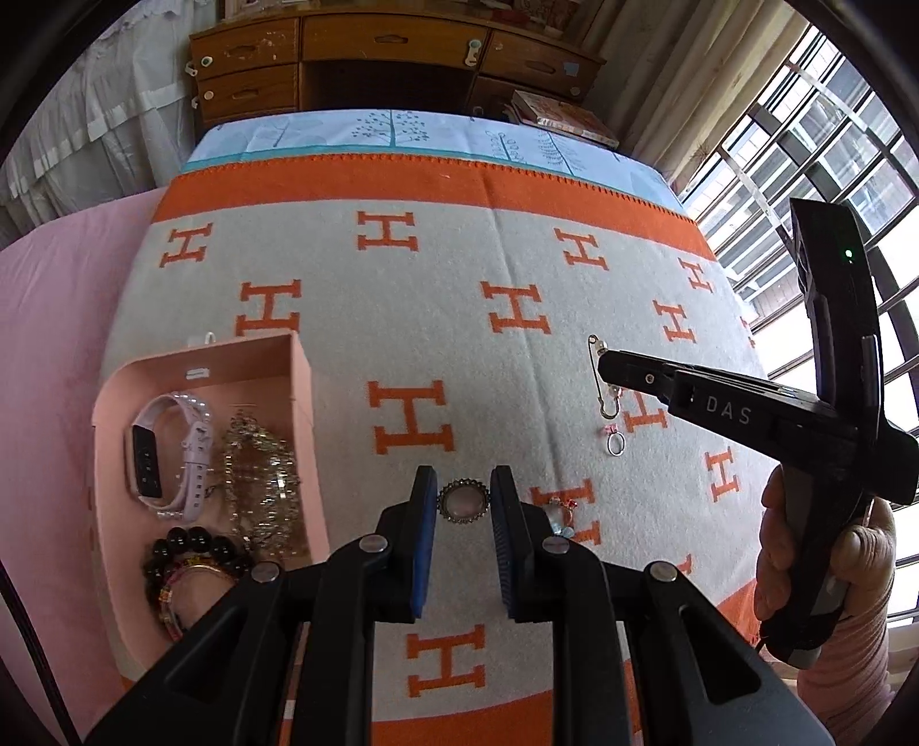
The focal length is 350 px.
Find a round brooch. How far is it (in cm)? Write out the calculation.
Pixel: (463, 501)
Edges: (463, 478), (463, 524)
Apparent span = 524 - 478 = 46 px
Actual span ~ 1.7 cm
Distance from the camera = focal length * actual span / apparent span = 350 * 1.7 / 46 = 12.9 cm
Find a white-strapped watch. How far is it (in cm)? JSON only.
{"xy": [167, 448], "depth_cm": 15.8}
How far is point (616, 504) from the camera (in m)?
0.21
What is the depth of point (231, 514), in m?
0.15
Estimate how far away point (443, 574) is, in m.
0.18
